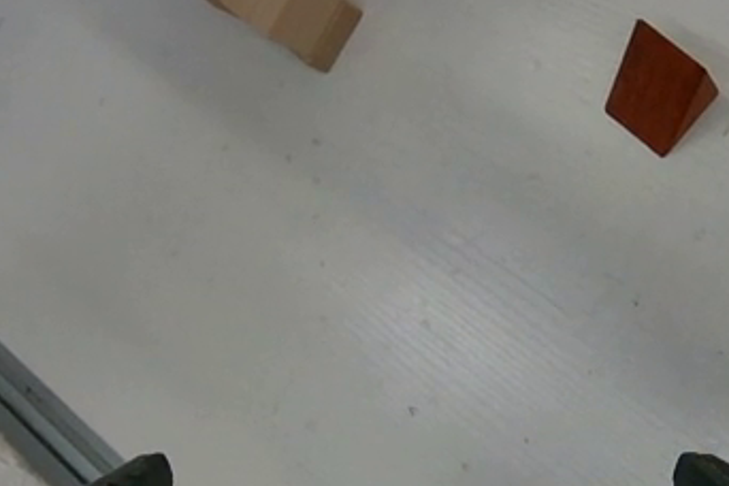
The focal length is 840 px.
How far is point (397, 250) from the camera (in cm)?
33.9
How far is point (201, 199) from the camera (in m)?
0.387
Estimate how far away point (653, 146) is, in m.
0.289
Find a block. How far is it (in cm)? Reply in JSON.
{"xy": [666, 90], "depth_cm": 27.3}
